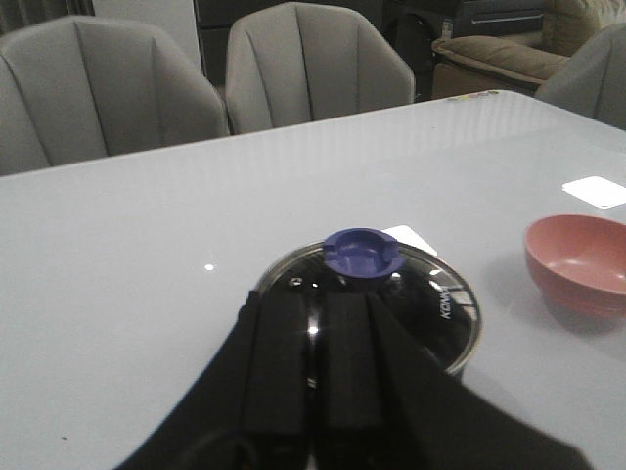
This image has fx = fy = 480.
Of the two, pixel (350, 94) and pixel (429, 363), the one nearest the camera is pixel (429, 363).
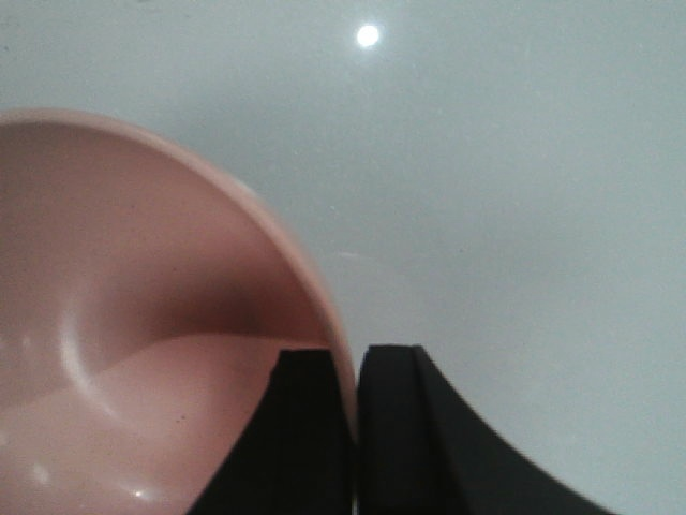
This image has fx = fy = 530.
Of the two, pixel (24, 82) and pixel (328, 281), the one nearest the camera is pixel (328, 281).
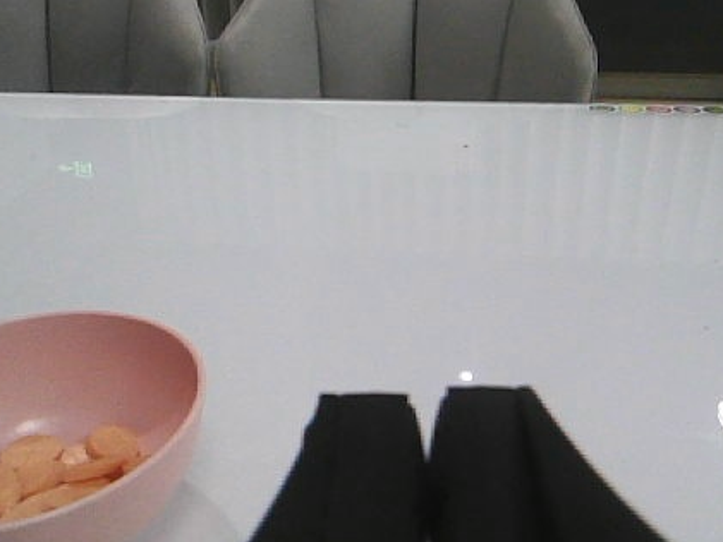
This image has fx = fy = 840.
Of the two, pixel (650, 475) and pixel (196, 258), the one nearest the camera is pixel (650, 475).
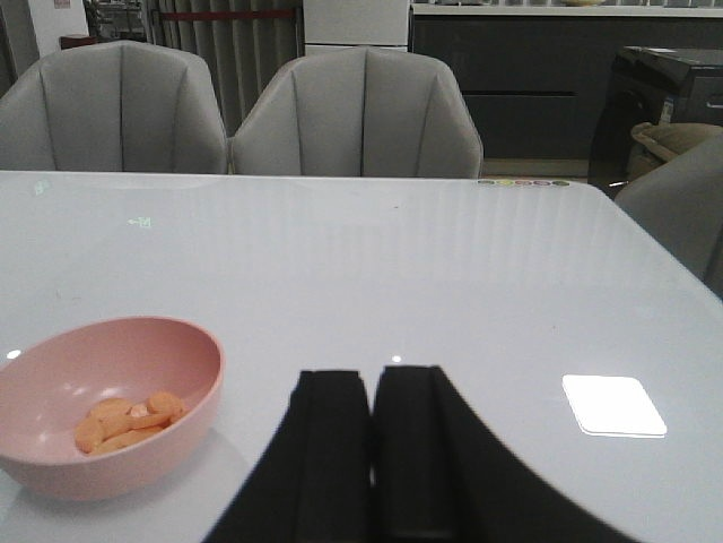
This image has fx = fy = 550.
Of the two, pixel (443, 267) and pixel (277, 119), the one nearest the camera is pixel (443, 267).
